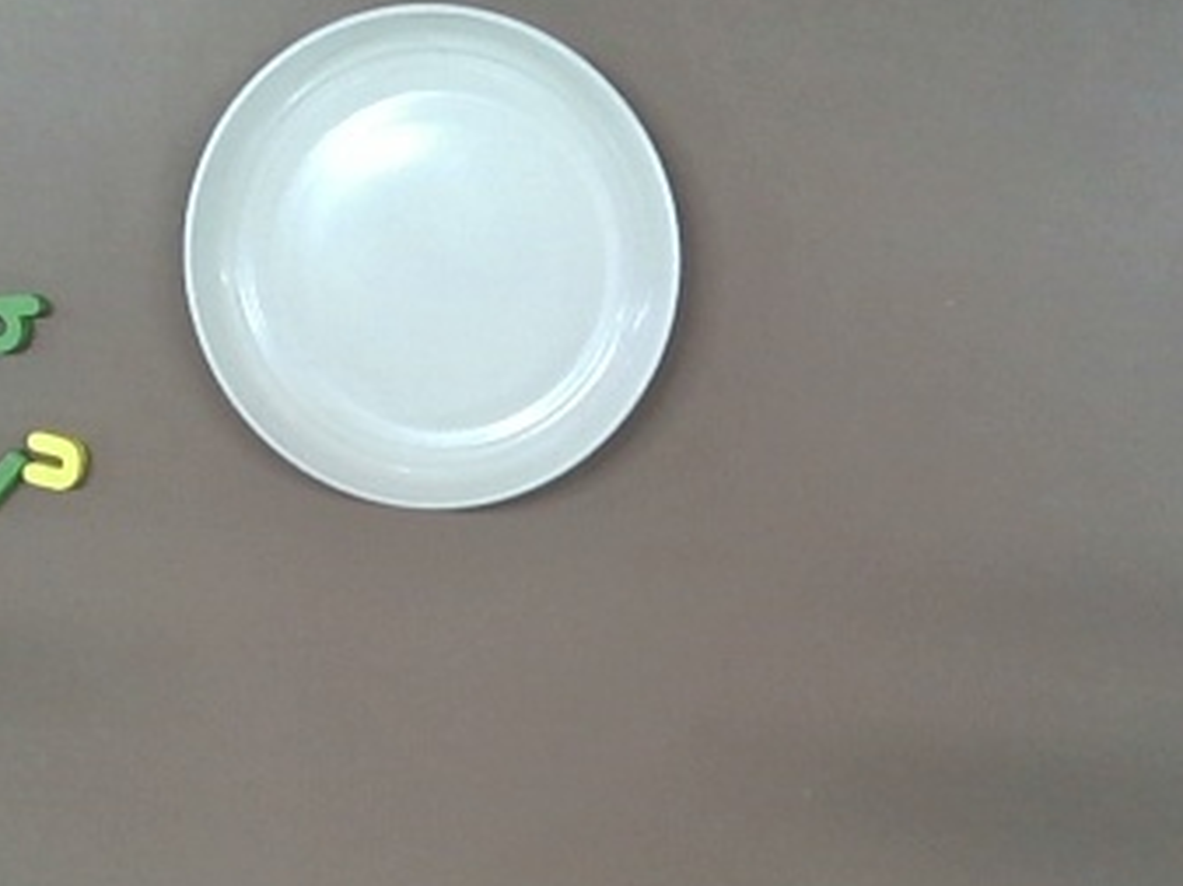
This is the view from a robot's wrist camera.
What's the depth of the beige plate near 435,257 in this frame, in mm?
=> roughly 561 millimeters
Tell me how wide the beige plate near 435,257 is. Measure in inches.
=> roughly 7.9 inches
